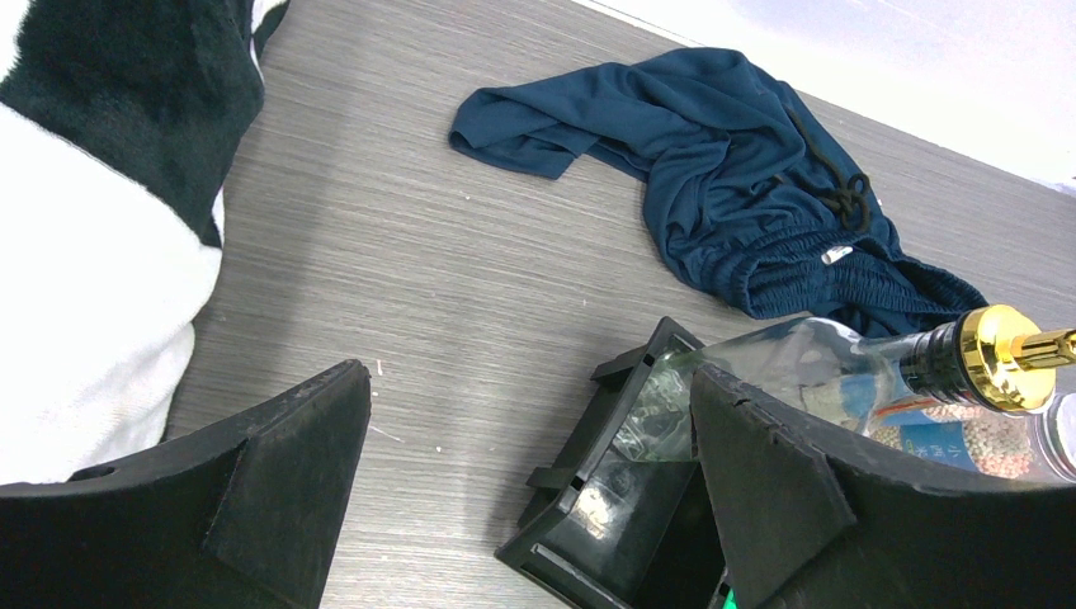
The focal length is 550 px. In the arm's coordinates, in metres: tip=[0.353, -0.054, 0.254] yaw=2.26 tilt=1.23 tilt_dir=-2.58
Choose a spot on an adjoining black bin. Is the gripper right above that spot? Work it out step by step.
Adjoining black bin: pixel (614, 544)
Where the gripper would land: (413, 447)
Offset right in the picture ≈ 0.144 m
Offset up in the picture ≈ -0.063 m
Picture right, in the arm's axes = (cos(yaw), sin(yaw)) = (cos(2.26), sin(2.26)) = (-0.636, 0.772)
Picture up, in the arm's axes = (-sin(yaw), cos(yaw)) = (-0.772, -0.636)
Move = offset right · picture right + offset up · picture up = 0.144 · (-0.636, 0.772) + (-0.063) · (-0.772, -0.636) = (-0.043, 0.151) m
Target = tip + move = (0.353, -0.054) + (-0.043, 0.151) = (0.310, 0.097) m
Distance to move = √((-0.043)² + 0.151²) = 0.157 m
Lined up (within 0.02 m)? 0.157 ≥ 0.02, so no
